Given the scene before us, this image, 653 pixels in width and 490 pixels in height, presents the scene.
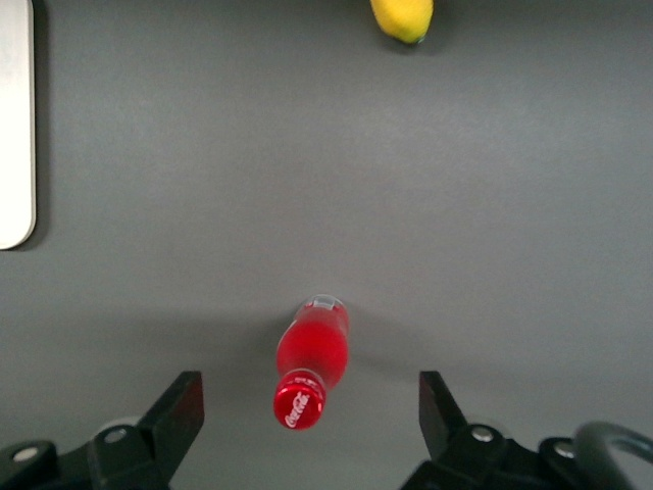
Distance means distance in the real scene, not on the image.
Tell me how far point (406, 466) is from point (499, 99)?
1.235ft

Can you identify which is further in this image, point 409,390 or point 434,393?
point 409,390

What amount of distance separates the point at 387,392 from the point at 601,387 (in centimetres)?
21.4

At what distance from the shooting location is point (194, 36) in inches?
14.96

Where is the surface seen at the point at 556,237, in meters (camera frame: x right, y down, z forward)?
(0.220, -0.008, 0.382)

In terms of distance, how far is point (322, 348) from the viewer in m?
0.249

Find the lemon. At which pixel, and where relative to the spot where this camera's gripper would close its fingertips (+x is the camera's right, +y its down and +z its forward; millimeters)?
(402, 17), offset (71, -249, 180)

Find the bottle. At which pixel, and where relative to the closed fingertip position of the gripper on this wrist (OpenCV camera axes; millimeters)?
(309,359), offset (-3, 15, 80)

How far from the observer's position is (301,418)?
0.200 metres

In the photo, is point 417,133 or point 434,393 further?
point 417,133

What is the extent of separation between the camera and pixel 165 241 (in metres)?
0.392

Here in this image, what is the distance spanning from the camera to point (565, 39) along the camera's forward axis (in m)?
0.371

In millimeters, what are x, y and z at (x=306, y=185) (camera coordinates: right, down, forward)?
(-24, -59, 385)

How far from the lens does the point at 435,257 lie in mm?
386

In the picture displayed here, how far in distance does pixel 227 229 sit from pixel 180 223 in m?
0.048

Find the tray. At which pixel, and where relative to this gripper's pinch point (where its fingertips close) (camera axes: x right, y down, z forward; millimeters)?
[15,124], offset (-305, -174, 233)

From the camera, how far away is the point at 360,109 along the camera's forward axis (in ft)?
1.246

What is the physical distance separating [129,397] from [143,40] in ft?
1.181

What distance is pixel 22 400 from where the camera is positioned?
1.333ft
